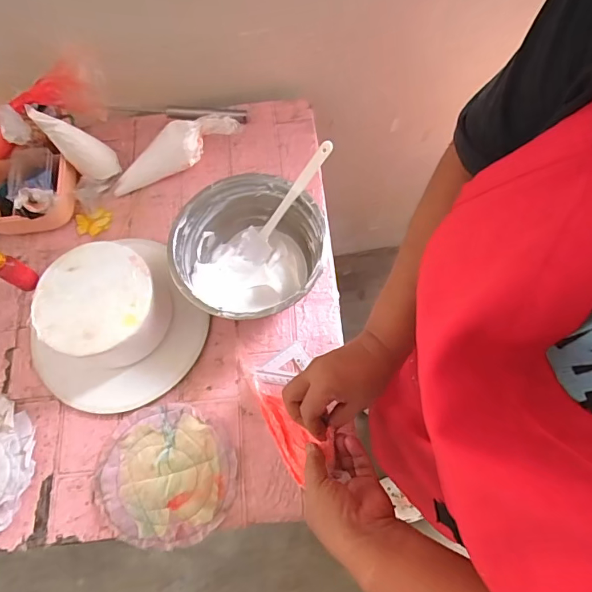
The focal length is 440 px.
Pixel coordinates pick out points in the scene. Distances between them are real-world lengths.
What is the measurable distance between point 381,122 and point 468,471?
2.560ft

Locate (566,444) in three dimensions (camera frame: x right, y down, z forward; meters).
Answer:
(0.114, 0.063, 0.187)

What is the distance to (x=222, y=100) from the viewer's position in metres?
0.74

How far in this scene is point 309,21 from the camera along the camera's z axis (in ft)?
2.07

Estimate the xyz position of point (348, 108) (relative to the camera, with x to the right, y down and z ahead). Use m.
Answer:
(0.096, -0.345, 0.812)

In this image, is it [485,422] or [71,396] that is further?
[71,396]

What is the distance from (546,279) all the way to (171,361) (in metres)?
0.50

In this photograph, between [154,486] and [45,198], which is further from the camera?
[45,198]

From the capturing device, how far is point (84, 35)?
59.1 centimetres

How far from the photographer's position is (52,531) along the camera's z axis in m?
0.53

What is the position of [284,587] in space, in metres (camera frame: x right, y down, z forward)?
(-0.028, 0.724, 1.096)

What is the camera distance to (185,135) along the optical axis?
0.65 m

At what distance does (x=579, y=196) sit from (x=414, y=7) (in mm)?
568

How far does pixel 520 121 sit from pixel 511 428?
0.594 ft

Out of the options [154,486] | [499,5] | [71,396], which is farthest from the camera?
[499,5]

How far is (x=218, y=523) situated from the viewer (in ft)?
1.68

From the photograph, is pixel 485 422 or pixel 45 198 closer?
pixel 485 422

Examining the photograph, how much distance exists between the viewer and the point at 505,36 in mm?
698

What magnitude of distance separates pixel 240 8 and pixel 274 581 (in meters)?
1.21

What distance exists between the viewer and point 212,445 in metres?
0.55

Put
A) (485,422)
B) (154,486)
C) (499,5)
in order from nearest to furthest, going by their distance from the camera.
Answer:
(485,422)
(154,486)
(499,5)

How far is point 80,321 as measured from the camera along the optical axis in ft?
1.75

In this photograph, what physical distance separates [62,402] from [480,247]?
0.56 meters
